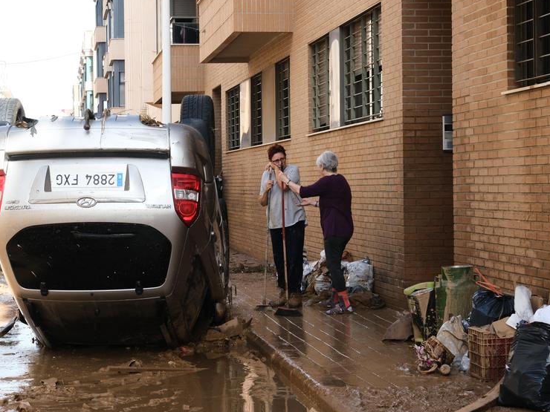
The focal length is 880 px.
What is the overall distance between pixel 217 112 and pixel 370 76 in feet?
38.7

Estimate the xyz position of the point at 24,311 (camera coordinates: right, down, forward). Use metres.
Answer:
(-2.13, 0.90, 7.43)

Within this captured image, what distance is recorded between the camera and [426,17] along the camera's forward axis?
987 cm

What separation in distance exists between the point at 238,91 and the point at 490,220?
12.8 meters

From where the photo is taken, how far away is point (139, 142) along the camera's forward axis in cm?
713

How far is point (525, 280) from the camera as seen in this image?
23.6ft

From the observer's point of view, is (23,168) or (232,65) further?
(232,65)

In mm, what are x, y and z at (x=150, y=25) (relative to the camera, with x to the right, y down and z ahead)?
(-5792, -8403, 40718)

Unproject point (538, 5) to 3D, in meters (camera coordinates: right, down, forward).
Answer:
(2.23, -1.70, 7.42)

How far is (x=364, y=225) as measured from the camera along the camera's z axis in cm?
1111

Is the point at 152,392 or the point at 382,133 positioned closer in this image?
the point at 152,392

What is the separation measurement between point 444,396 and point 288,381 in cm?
148

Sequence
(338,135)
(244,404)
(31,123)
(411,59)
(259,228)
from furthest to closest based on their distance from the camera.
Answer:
1. (259,228)
2. (338,135)
3. (411,59)
4. (31,123)
5. (244,404)

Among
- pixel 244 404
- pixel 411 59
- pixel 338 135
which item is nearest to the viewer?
pixel 244 404

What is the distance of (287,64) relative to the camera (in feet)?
50.6

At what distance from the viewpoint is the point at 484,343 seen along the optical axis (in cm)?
613

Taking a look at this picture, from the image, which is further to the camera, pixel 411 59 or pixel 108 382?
pixel 411 59

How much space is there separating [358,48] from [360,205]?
83.3 inches

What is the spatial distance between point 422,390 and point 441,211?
167 inches

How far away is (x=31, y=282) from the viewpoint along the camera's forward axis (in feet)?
23.7

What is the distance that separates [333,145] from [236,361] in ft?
16.9

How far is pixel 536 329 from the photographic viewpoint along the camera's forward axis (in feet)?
18.0

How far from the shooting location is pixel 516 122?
24.1ft
